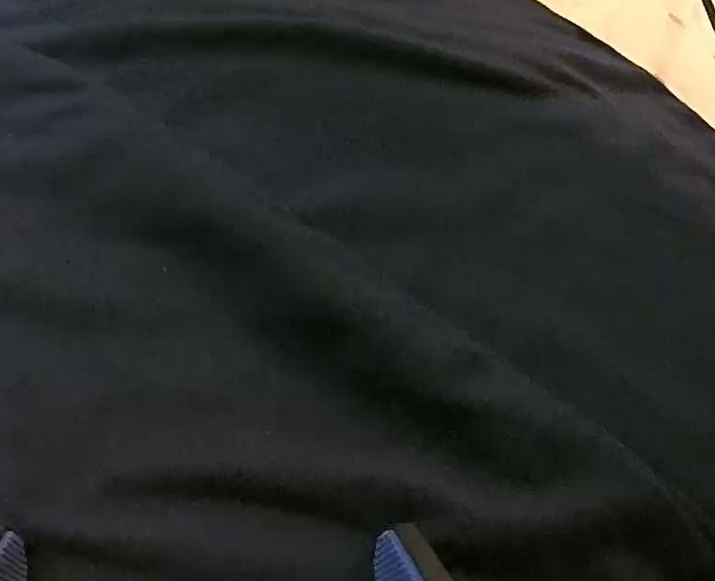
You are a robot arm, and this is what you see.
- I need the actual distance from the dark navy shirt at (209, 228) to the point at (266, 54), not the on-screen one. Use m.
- About 0.078 meters.
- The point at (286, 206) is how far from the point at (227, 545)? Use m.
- roughly 0.086 meters
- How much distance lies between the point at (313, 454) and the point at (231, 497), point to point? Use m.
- About 0.020 meters, straight-line.
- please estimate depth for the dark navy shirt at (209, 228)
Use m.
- The camera is 0.143 meters from the dark navy shirt at (209, 228).
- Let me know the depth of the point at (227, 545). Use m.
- I'd say 0.110 meters.
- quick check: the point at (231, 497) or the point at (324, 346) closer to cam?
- It's the point at (231, 497).
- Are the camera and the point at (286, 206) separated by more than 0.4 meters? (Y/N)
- N
